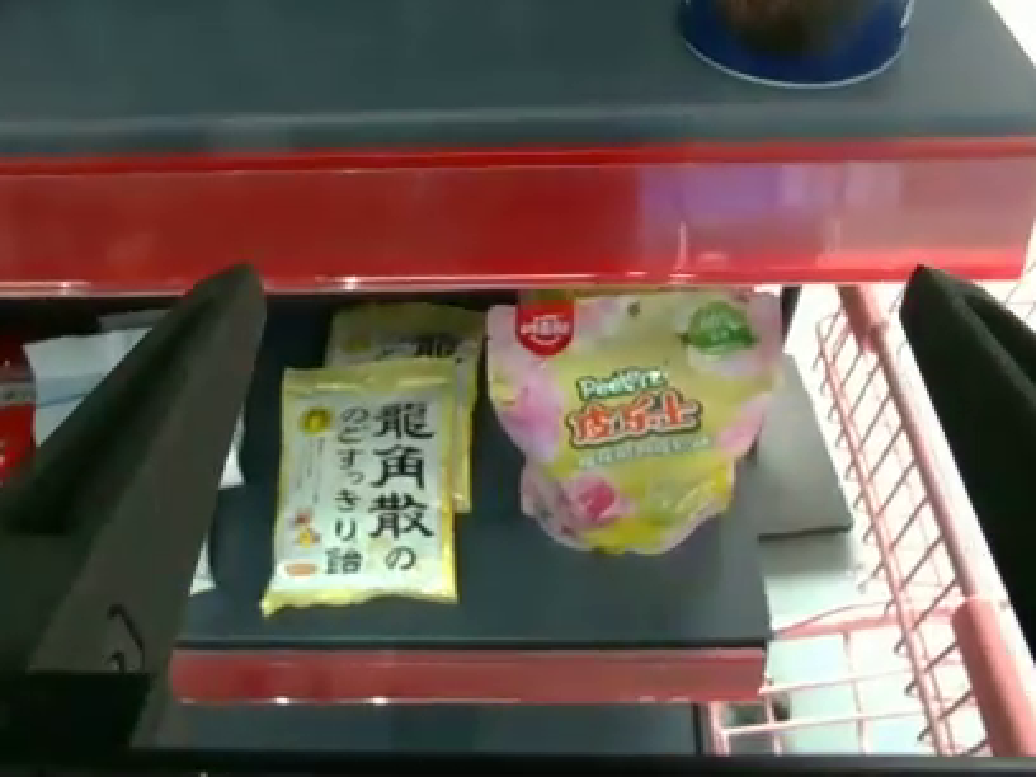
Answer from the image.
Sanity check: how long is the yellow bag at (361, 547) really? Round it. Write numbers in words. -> Eighteen centimetres.
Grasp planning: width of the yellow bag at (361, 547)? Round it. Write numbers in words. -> Twelve centimetres.
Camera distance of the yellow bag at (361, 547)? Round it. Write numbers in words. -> Fifty-eight centimetres.
